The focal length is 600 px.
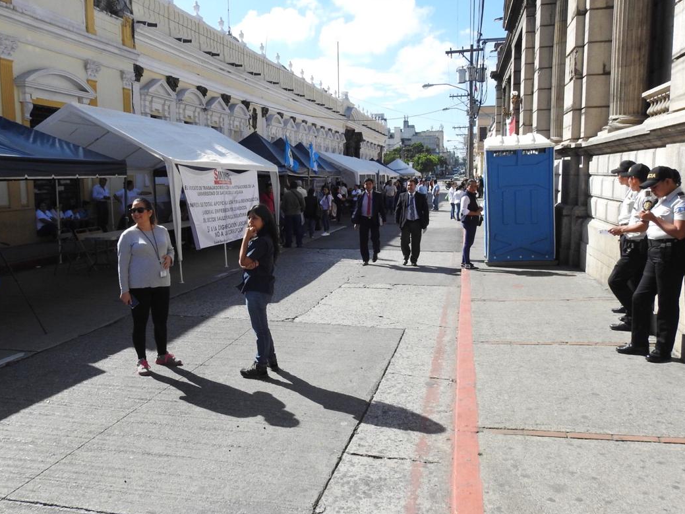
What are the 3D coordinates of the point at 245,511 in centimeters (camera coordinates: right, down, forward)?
(-55, 143, 340)

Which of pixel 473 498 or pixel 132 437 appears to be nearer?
pixel 473 498

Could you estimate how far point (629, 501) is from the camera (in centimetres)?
329

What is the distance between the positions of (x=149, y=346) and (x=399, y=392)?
120 inches

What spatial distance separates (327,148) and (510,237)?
1428 inches

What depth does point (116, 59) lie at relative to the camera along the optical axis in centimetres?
1891

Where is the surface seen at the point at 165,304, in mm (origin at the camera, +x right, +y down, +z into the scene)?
(-1754, 471, 5919)

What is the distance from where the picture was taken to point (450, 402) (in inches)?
201

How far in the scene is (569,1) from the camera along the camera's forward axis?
459 inches

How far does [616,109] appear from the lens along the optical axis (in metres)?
9.32

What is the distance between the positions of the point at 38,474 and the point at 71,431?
26.2 inches

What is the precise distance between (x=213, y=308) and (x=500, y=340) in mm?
4146

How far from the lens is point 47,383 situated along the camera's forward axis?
18.0ft

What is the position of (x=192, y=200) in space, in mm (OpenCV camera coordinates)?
(-2691, -1002, 10668)

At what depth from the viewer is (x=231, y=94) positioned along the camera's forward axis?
2771cm

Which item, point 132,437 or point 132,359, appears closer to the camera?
point 132,437

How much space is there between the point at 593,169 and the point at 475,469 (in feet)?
26.7

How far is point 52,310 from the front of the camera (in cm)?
855

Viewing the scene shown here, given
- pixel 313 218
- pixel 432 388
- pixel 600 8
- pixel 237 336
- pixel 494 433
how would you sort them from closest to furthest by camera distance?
pixel 494 433, pixel 432 388, pixel 237 336, pixel 600 8, pixel 313 218

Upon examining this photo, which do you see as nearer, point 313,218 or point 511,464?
point 511,464

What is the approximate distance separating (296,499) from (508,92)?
29.2 m

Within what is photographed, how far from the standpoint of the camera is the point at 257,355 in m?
5.78

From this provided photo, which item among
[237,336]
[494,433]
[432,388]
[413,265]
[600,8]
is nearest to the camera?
[494,433]
